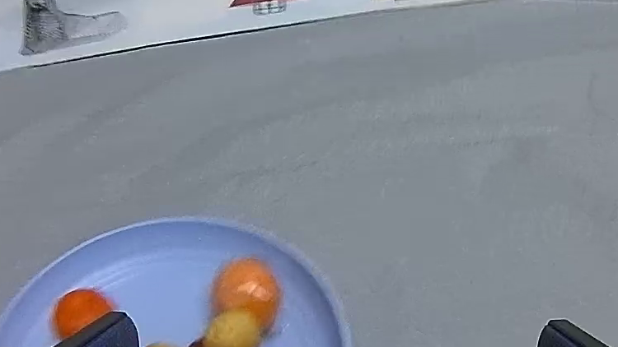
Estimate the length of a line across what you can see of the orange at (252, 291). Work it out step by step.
True size ≈ 3.6 cm
Edges: (216, 278), (280, 302)
Size in pixels = √((280 − 216)² + (302 − 278)²) = 68 px
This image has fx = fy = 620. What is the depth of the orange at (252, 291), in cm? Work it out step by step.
Depth = focal length × true size / size in pixels = 620 × 3.6 / 68 = 32.8 cm
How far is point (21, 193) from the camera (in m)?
0.422
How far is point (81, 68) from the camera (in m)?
0.553
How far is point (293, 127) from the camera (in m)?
0.460
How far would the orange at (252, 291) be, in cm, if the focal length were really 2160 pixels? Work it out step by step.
Depth = focal length × true size / size in pixels = 2160 × 3.6 / 68 = 114.4 cm
